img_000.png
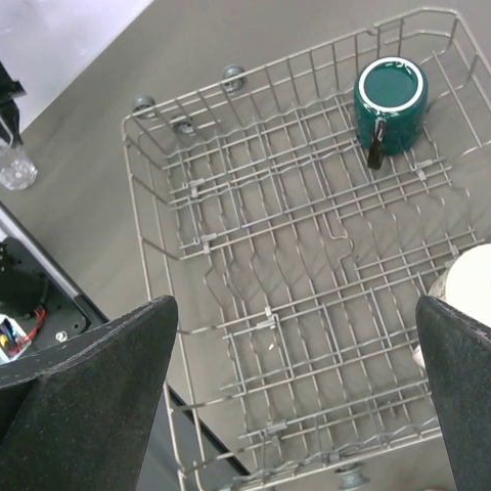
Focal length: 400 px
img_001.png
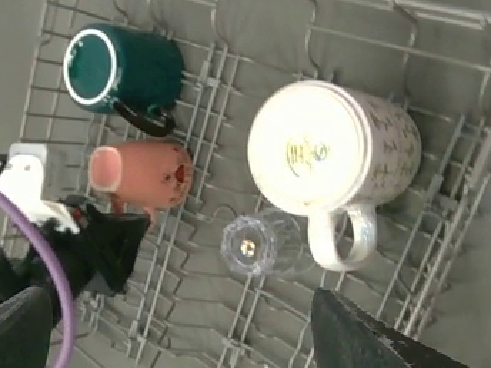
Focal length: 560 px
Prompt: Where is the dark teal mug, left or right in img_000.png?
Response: right

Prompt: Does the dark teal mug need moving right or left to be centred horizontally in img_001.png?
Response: right

